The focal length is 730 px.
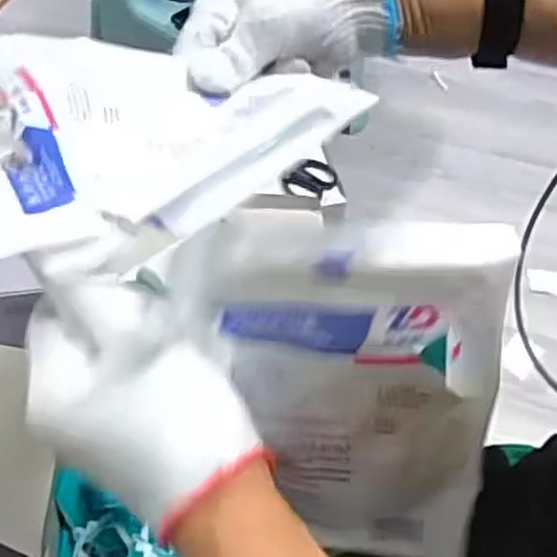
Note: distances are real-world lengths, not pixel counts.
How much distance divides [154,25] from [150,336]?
3.253 feet

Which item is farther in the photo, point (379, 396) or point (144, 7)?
point (144, 7)

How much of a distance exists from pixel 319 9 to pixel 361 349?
23.9 centimetres

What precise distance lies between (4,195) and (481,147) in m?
1.45

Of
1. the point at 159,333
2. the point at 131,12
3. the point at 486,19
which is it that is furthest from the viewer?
the point at 131,12

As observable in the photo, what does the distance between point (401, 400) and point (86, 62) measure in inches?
9.03

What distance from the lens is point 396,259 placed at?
259 millimetres

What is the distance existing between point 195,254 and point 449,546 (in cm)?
19.3

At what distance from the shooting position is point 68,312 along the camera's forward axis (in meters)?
0.30

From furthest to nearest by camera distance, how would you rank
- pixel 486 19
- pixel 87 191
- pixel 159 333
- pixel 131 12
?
pixel 131 12 → pixel 486 19 → pixel 87 191 → pixel 159 333

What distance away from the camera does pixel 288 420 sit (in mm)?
307

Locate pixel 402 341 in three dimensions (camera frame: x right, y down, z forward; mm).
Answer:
(47, 24, 278)

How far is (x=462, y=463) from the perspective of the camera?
305 mm

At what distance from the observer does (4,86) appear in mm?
343

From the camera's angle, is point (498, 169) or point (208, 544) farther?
point (498, 169)

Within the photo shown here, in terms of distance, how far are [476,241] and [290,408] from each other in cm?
10.1

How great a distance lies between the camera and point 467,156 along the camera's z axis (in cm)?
150.2

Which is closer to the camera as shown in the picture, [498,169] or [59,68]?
[59,68]

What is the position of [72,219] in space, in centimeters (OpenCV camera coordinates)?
(-8.6, -2.5, 30.5)

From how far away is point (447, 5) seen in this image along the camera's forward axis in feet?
1.43

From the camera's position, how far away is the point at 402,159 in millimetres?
1627

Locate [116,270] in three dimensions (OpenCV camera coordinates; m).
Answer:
(-0.068, -0.003, 0.307)

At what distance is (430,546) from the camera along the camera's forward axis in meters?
0.35
